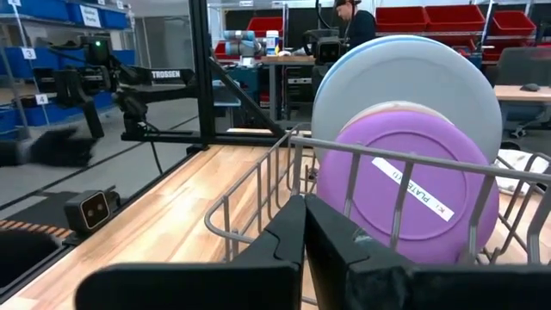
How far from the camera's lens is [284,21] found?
344.1cm

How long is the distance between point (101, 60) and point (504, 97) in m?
2.202

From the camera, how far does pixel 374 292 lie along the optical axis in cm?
4.6

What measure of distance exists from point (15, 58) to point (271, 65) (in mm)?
2363

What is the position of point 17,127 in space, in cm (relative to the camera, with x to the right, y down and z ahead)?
(-259.1, -29.6, 274.9)

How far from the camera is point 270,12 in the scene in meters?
3.531

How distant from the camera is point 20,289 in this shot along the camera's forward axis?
310 mm

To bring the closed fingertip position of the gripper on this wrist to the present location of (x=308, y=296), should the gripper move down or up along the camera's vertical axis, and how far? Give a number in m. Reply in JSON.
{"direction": "down", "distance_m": 0.131}

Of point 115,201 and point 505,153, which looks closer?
point 115,201

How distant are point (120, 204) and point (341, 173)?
38.6 centimetres

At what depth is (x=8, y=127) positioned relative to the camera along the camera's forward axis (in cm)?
268.9

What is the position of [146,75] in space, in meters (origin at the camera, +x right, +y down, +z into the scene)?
(-0.379, -0.236, 0.804)

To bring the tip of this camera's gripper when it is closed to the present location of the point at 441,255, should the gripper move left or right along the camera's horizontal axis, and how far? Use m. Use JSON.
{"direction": "right", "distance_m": 0.158}

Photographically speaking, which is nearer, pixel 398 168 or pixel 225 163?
pixel 398 168

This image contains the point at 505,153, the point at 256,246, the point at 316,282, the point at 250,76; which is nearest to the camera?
the point at 256,246

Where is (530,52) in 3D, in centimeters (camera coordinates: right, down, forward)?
(251.0, -102.6, 272.8)

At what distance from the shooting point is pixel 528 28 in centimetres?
332.7

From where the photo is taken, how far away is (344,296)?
2.37 inches

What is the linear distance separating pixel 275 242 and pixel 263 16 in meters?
3.895

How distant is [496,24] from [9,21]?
530.8 cm

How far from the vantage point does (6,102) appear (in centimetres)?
264.5

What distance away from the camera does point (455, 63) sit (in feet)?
1.254

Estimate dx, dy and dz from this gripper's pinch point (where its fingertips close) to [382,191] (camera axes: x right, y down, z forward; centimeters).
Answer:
(10.3, 1.9, 19.1)

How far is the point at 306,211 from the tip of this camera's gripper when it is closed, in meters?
0.020

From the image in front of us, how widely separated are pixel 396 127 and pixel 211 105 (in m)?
0.565

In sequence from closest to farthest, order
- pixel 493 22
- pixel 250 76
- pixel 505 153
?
pixel 505 153 → pixel 250 76 → pixel 493 22

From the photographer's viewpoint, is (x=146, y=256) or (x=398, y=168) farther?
(x=146, y=256)
